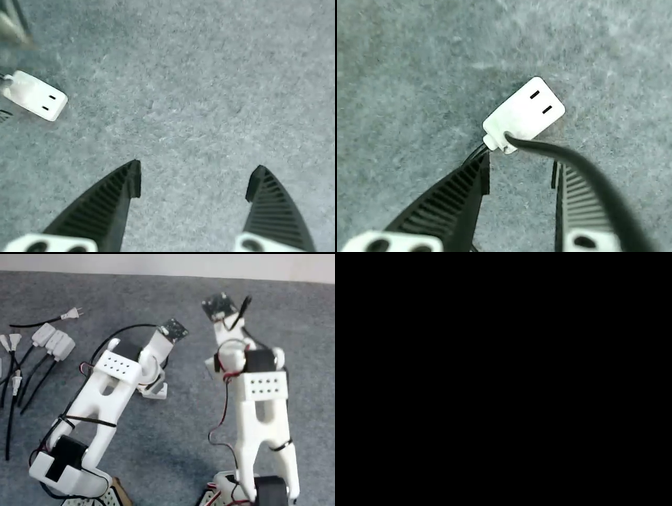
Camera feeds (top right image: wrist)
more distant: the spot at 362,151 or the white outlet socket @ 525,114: The spot at 362,151
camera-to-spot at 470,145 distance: 18.5 cm
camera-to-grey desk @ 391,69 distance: 17.5 cm
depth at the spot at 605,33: 15.0 cm
